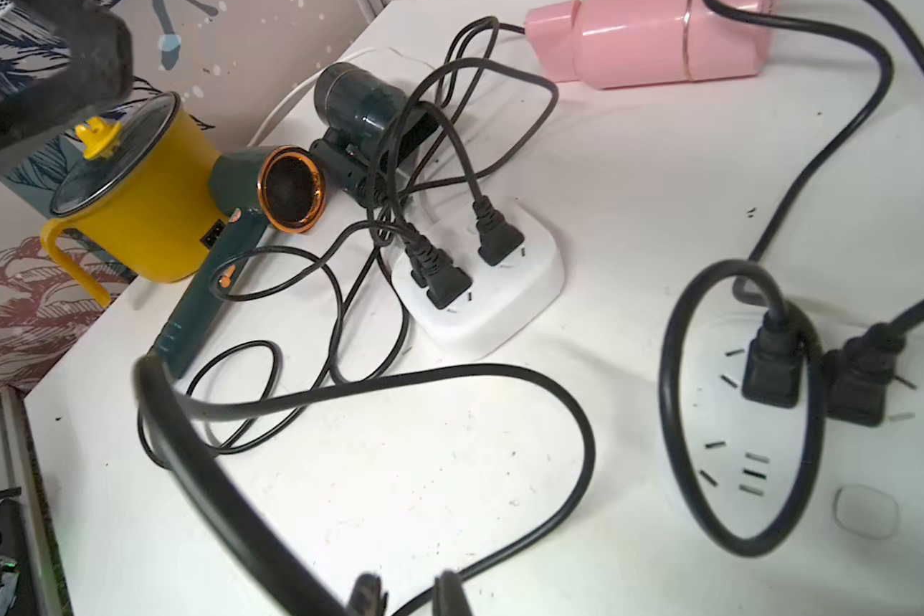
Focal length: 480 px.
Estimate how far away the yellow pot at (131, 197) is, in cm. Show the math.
Actual size ≈ 17.3 cm
Edges: (42, 233), (211, 171)
Size in the image = sqrt((211 - 42)^2 + (233 - 171)^2) = 180 px
Depth = focal length * actual size / size in the image = 480 * 17.3 / 180 = 46.1 cm
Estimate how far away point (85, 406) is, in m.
0.500
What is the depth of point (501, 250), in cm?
29.8
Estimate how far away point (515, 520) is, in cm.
24.7
